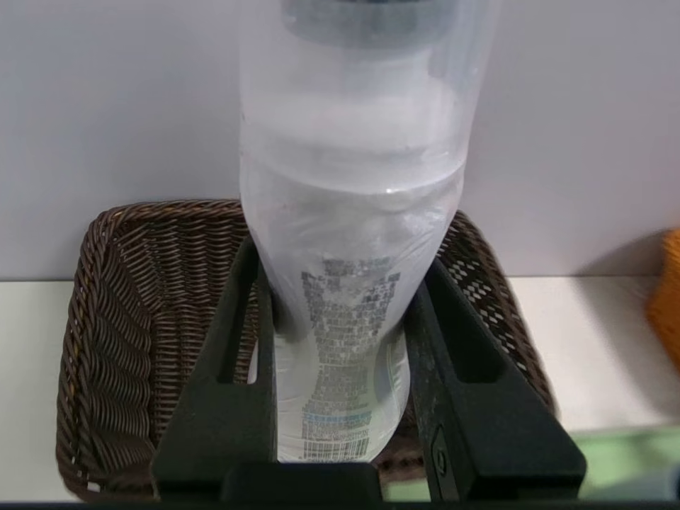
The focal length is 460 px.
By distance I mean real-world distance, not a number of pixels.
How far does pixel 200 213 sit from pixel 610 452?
0.391 metres

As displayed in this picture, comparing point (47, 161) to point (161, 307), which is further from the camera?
point (161, 307)

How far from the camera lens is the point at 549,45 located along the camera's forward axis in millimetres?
296

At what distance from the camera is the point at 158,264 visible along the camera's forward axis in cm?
34.9

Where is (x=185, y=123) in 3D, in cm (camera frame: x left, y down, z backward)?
(10.0, -8.5, -28.8)

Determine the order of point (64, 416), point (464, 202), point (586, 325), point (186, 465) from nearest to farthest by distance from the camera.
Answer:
point (186, 465) < point (64, 416) < point (464, 202) < point (586, 325)

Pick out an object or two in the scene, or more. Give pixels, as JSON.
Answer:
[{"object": "clear whitish bottle", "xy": [352, 213]}]

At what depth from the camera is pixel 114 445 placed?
25.2 centimetres

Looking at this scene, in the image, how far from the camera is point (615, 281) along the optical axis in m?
0.538

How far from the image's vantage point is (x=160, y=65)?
0.837 ft

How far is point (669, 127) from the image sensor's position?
1.228ft

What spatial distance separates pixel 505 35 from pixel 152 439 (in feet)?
1.169

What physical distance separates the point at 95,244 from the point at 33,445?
155 millimetres

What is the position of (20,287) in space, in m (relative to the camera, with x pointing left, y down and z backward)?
(0.282, 0.029, -0.375)

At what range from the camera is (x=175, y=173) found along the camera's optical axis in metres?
0.318

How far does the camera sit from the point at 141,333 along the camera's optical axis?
348mm

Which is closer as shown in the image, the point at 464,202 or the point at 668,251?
the point at 464,202

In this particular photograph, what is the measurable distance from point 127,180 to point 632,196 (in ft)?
1.424
